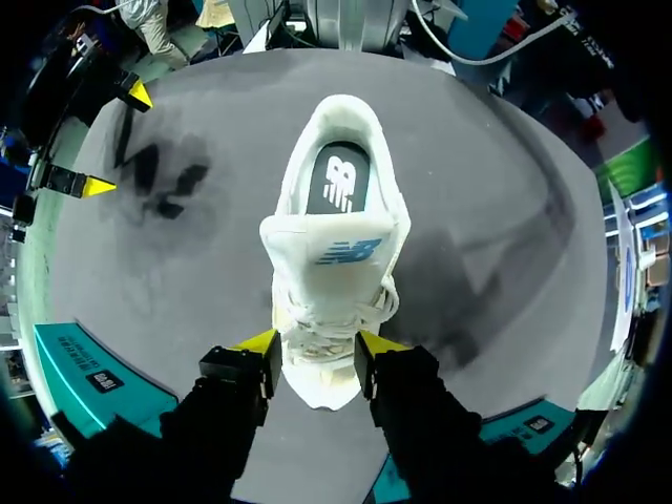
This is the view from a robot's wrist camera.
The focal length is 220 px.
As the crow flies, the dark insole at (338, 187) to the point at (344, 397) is 0.197 m.
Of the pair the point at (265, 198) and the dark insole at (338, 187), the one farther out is the point at (265, 198).
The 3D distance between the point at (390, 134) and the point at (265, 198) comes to 0.186 m.
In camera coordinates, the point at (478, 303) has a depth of 0.236 m.
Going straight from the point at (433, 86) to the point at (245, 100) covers 0.319 m.
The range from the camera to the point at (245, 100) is 0.275 m.
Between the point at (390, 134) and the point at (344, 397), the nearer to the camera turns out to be the point at (344, 397).
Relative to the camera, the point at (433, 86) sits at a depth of 0.278 m.
